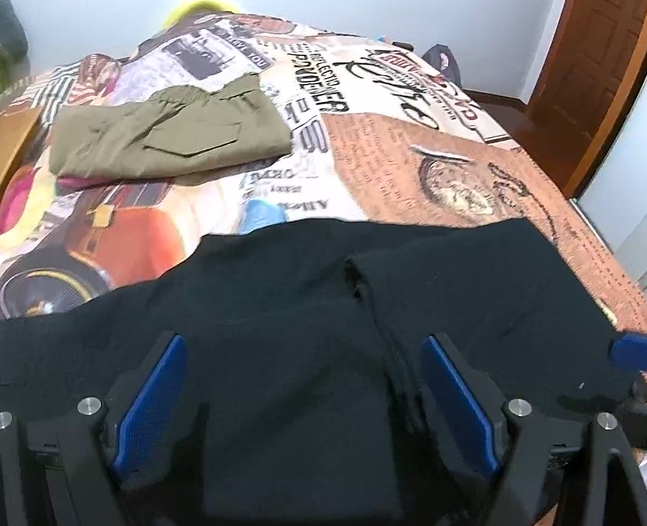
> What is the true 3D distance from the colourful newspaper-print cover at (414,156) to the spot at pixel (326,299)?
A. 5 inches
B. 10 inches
B
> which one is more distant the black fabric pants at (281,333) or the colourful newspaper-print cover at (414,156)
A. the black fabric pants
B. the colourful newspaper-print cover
B
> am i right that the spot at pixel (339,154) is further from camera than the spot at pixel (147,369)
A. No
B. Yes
B
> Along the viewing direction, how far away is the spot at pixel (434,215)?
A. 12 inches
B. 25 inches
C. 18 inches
A
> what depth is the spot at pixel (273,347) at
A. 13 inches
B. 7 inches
B
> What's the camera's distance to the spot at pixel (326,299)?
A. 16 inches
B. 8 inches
B
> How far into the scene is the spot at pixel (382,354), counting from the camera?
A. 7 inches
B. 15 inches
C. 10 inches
A
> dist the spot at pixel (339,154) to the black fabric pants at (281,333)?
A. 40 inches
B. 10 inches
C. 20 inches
B
